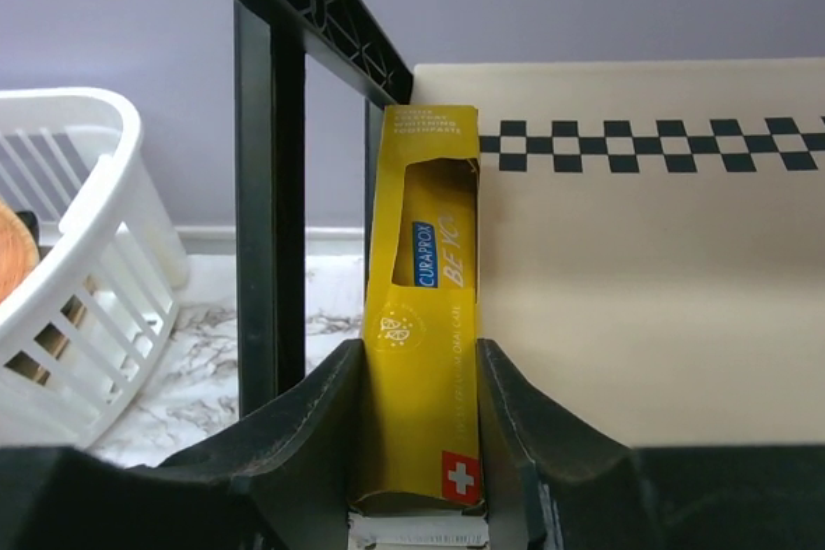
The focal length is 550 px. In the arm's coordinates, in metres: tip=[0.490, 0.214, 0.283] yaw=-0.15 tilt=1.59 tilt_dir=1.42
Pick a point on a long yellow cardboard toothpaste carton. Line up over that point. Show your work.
Long yellow cardboard toothpaste carton: pixel (420, 466)
Going straight down, the gripper lands at: (419, 354)
Error right in the picture ≈ 0.001 m
Error up in the picture ≈ -0.036 m
Picture right, in the arm's axes = (cos(yaw), sin(yaw)) = (cos(-0.15), sin(-0.15)) = (0.989, -0.149)
Picture up, in the arm's axes = (-sin(yaw), cos(yaw)) = (0.149, 0.989)
Move = error right * picture right + error up * picture up = 0.001 * (0.989, -0.149) + (-0.036) * (0.149, 0.989) = (-0.004, -0.036) m
New position = tip + move = (0.490, 0.214) + (-0.004, -0.036) = (0.486, 0.178) m
Length of the move = sqrt((-0.004)^2 + (-0.036)^2) = 0.036 m
Already lined up (within 0.02 m)? 0.036 >= 0.02, so no
